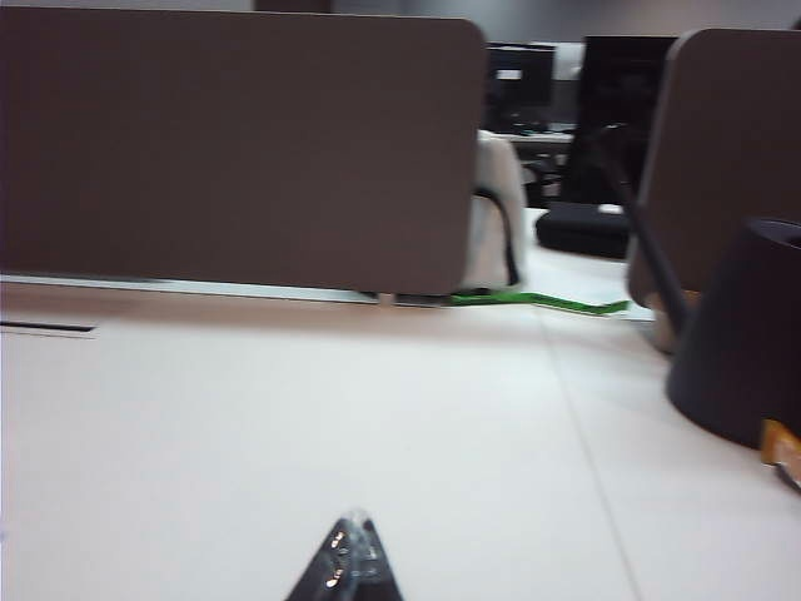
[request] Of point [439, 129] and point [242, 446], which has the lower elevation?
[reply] point [242, 446]
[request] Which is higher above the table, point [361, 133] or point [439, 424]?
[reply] point [361, 133]
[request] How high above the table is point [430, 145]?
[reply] 20.8 cm
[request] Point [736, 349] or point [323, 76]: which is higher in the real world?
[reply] point [323, 76]
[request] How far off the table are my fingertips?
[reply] 20.0 cm
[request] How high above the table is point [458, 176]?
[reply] 17.4 cm
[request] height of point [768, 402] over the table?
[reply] 4.4 cm
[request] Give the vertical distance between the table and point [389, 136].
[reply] 21.7 cm
